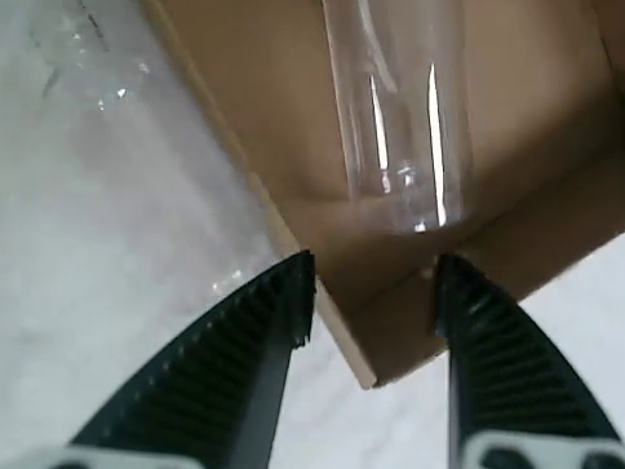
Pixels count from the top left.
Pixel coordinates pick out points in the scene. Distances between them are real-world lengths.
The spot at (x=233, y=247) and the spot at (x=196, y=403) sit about 121 mm from each other.
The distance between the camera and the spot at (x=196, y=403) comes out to 94 mm.
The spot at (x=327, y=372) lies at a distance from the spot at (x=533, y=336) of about 131 mm.
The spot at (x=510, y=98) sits 223 mm from the camera.
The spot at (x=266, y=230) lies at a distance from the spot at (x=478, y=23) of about 112 mm.
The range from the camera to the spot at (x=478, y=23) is 215 mm.
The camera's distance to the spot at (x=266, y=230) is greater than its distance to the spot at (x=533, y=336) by 108 mm.
